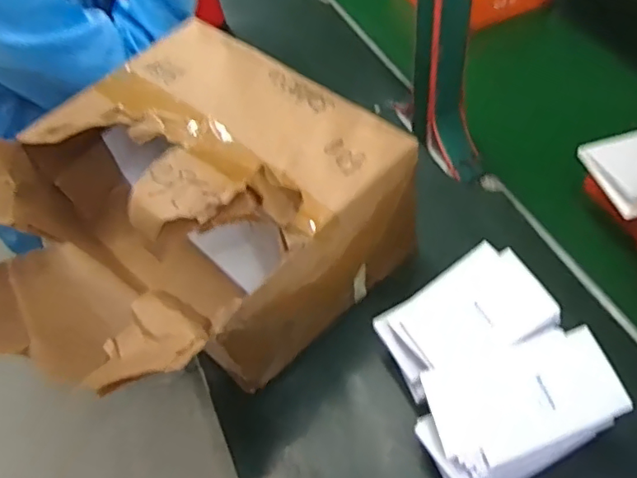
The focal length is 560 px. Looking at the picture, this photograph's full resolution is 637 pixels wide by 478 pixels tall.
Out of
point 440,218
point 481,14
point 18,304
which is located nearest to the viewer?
point 18,304

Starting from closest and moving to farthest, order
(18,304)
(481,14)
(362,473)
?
(362,473)
(18,304)
(481,14)

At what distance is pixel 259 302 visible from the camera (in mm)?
433

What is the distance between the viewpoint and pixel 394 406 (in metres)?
0.529

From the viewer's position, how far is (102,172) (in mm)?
672

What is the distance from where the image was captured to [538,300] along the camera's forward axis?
1.564ft

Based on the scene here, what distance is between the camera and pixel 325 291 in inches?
20.01

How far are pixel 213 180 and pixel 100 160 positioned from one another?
25.5 cm

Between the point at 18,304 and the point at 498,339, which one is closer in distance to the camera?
the point at 498,339

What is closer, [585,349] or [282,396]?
[585,349]

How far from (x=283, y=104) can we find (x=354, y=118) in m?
0.074

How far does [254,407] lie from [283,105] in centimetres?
29.4

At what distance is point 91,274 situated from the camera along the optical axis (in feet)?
1.930

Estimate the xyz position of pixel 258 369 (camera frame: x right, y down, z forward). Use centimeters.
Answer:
(-5.4, 11.8, 49.9)

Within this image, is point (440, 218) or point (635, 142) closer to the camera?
point (635, 142)

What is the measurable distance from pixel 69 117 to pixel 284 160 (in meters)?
0.250

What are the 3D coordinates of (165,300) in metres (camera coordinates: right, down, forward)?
(-0.130, 0.052, 0.473)

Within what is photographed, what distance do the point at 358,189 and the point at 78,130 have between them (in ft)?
1.042

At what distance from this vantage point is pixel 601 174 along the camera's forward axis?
0.562m

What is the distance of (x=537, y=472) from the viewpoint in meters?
0.444

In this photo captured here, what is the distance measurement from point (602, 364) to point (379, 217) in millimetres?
219

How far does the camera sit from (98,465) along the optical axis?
1.271 meters

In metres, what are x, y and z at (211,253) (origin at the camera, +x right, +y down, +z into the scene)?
(-0.124, 0.017, 0.647)
